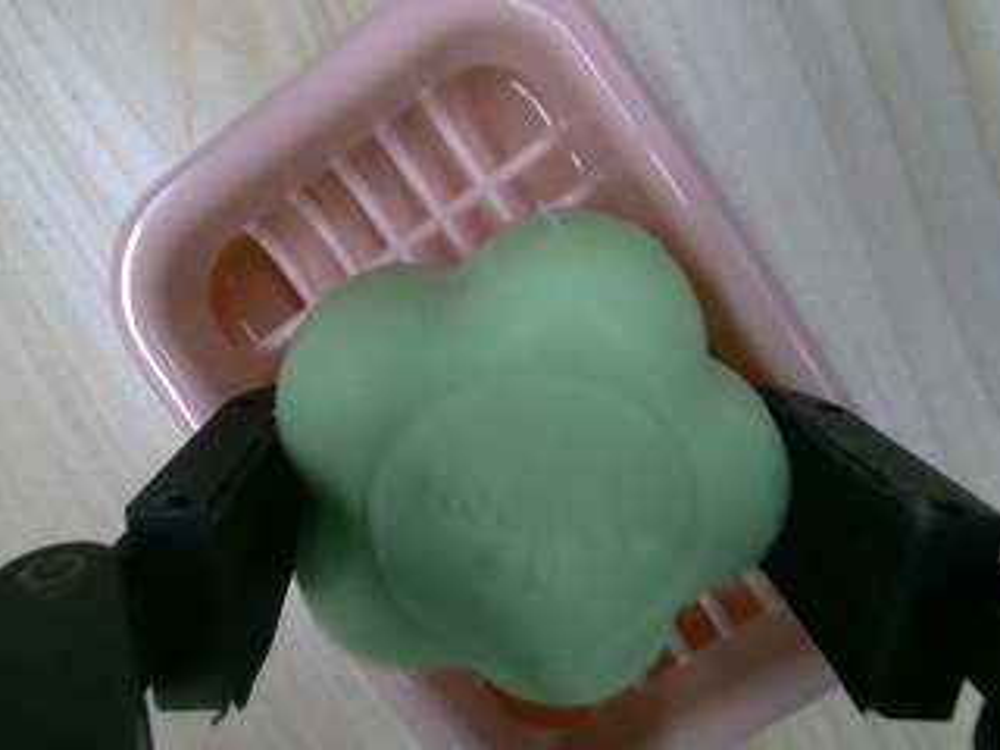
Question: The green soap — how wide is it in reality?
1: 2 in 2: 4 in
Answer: 1

